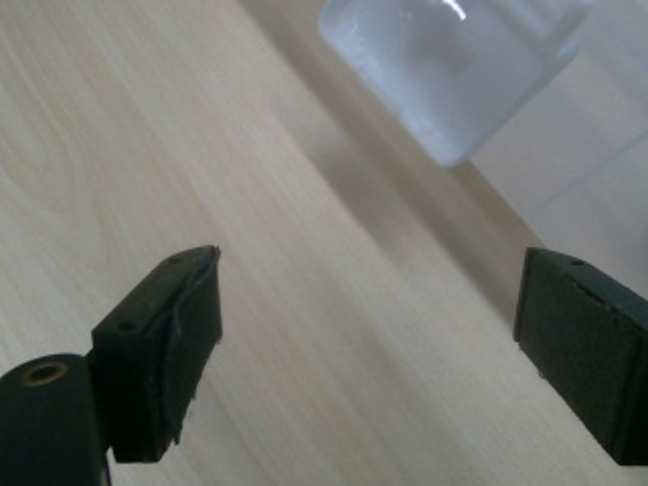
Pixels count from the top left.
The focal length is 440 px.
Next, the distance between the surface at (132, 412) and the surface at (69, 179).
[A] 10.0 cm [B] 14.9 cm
[B]
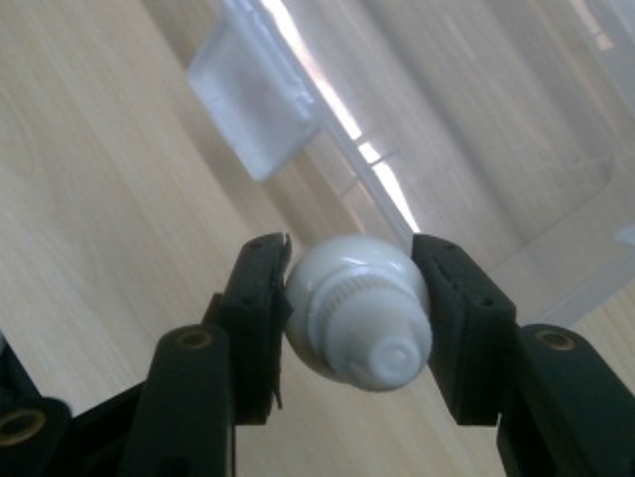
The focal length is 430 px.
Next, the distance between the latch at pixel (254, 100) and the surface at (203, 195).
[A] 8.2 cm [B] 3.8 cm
[A]
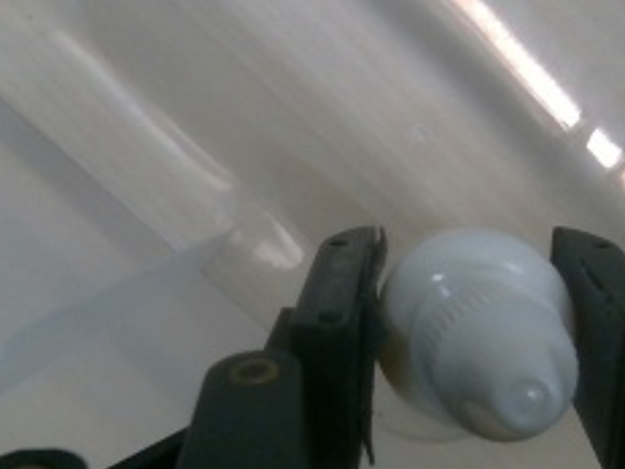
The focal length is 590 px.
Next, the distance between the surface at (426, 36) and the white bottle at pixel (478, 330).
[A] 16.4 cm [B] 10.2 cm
[B]
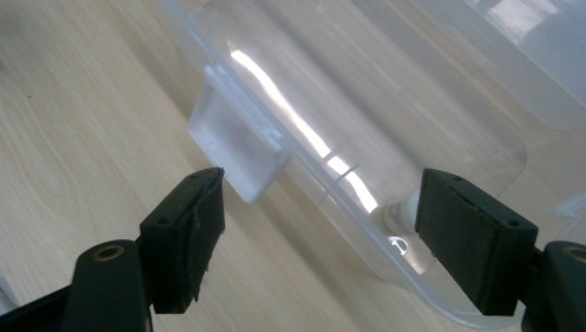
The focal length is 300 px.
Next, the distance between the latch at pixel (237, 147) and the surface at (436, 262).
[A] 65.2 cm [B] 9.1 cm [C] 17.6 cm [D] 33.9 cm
[C]
